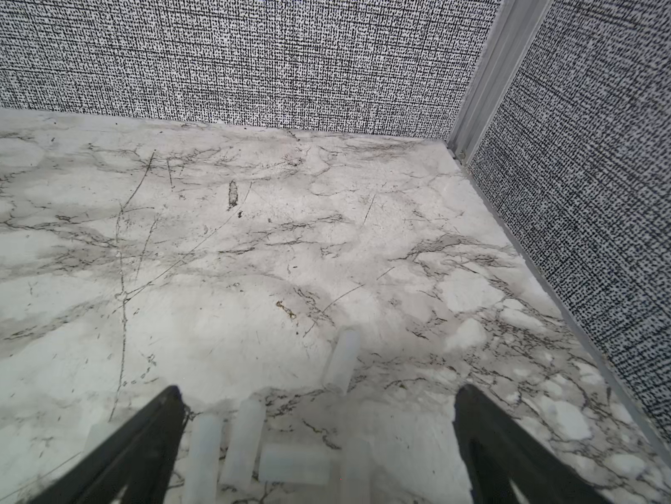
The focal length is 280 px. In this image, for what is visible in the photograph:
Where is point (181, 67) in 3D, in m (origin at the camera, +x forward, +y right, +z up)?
(0.366, -0.210, 0.233)

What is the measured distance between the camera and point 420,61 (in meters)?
0.40

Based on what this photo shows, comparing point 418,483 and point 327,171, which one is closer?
point 418,483

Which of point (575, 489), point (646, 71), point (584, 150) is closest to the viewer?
point (575, 489)

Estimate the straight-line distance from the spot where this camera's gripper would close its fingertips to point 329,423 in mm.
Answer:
84

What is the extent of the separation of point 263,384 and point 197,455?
0.150 ft

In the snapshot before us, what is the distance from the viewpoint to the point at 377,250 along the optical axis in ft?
0.87

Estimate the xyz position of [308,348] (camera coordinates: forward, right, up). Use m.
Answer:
(0.194, -0.019, -0.062)

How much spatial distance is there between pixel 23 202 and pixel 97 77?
219 millimetres

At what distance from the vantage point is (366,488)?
0.15m

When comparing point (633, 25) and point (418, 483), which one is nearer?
point (418, 483)

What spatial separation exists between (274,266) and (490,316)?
18.0 centimetres

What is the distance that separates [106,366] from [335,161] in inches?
11.36

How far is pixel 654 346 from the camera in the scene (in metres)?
0.25

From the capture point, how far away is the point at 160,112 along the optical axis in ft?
1.29

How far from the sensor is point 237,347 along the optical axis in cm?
18.7

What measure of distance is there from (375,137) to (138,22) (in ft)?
1.08

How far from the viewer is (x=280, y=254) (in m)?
0.24

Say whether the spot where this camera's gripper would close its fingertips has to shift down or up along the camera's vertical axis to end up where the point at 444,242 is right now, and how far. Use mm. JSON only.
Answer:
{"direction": "up", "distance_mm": 57}

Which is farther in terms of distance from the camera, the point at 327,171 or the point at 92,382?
the point at 327,171

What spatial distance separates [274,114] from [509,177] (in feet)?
1.13

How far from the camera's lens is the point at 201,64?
1.204 ft

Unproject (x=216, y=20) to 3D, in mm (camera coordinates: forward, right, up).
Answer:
(340, -151, 272)

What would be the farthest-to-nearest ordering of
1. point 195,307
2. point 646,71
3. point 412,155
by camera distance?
point 412,155, point 646,71, point 195,307

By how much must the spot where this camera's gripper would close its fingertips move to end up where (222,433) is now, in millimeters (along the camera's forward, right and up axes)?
(59, -59, -46)

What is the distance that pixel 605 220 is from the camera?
0.28 metres

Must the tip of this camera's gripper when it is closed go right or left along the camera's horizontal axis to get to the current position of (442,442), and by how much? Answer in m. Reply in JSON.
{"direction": "right", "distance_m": 0.066}
